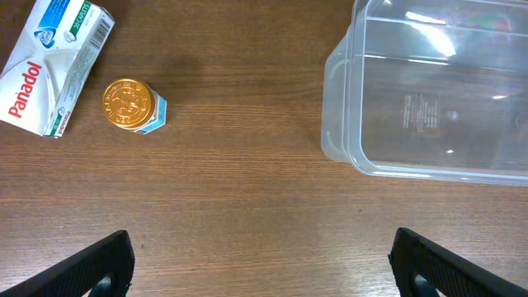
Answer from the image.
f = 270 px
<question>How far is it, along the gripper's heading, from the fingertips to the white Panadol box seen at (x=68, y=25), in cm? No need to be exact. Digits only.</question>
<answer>18</answer>
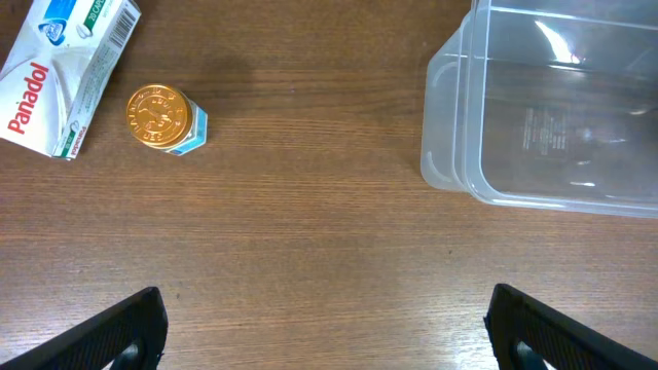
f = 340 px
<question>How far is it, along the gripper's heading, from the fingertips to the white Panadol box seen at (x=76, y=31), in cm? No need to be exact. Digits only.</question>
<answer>17</answer>
